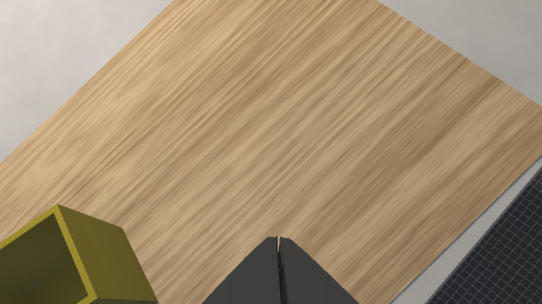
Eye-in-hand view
How distant is the bin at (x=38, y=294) from the gripper fingertips?
=> ~11.9 inches.
Which way should you move, and how far in each direction, so you point directly at the spot at (x=421, y=279)?
=> Right: 4.6 inches, then down: 3.6 inches.
Starting from the current fingertip position, how should the arm move in the gripper frame to reach the spot at (x=512, y=19)?
=> Right: 8.1 inches, then up: 3.5 inches, then forward: 9.4 inches.
